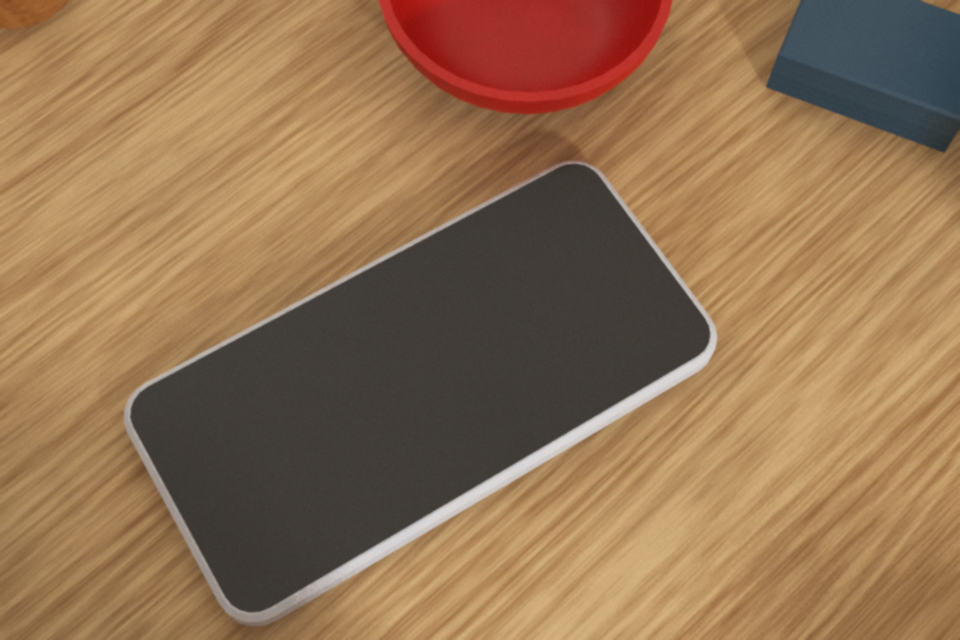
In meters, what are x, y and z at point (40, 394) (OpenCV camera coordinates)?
(-0.117, 0.020, 0.358)

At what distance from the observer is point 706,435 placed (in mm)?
357

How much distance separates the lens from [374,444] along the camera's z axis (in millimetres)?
345

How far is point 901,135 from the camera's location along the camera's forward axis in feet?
1.29

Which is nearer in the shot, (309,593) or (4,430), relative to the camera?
(309,593)

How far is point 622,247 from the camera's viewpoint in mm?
370

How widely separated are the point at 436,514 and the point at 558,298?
6.8cm

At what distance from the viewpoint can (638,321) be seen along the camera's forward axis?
36.1 cm

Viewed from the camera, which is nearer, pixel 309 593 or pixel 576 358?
pixel 309 593

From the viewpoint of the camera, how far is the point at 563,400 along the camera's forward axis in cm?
35.1

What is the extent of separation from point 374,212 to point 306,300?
37 millimetres

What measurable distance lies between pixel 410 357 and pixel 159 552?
0.266ft

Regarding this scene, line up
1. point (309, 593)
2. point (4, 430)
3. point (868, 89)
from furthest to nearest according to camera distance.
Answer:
point (868, 89) > point (4, 430) > point (309, 593)

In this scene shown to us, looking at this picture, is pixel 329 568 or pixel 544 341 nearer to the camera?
pixel 329 568

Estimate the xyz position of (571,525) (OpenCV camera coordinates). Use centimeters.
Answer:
(2.4, 5.3, 34.6)

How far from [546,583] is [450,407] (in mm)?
51

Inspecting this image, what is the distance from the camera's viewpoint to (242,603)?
0.33m

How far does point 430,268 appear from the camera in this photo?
0.37 meters

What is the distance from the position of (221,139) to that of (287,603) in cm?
14.0

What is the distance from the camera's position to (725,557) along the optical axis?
34.3 cm

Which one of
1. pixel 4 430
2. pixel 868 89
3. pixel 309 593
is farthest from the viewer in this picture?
pixel 868 89

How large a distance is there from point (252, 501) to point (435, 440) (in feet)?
0.16

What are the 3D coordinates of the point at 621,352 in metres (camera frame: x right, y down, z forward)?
(0.038, 0.009, 0.357)
